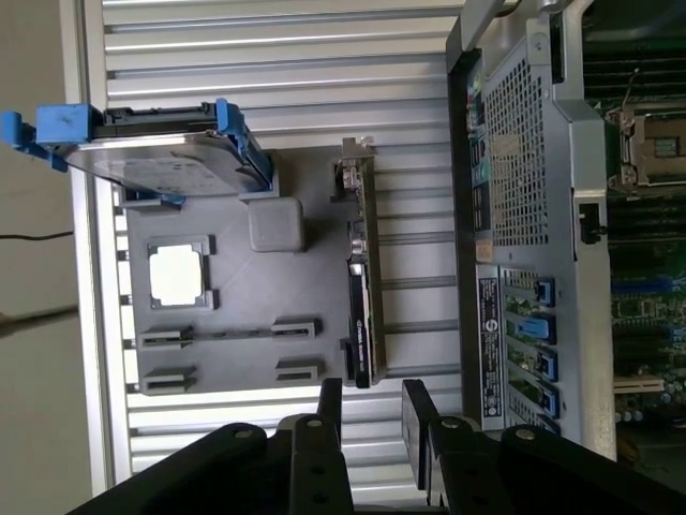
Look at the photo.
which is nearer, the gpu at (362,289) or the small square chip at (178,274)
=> gpu
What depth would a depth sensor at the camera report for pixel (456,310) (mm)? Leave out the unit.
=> 376
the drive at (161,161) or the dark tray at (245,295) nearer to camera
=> drive
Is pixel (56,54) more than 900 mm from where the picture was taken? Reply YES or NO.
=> YES.
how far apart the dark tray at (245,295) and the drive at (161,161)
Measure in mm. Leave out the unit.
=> 149
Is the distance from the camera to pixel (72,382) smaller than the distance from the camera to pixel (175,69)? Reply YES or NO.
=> NO.
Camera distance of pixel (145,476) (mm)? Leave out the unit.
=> 87
